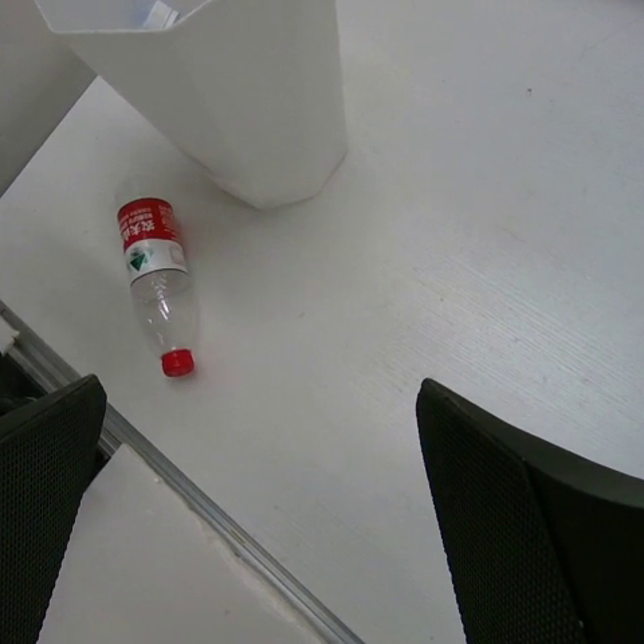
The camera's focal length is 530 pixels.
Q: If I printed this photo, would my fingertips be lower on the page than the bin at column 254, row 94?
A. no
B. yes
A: B.
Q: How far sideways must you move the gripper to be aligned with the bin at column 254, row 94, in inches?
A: 0.6 in left
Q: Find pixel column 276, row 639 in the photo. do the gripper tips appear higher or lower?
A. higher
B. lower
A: A.
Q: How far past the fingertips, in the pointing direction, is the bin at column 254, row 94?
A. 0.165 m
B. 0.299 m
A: B.
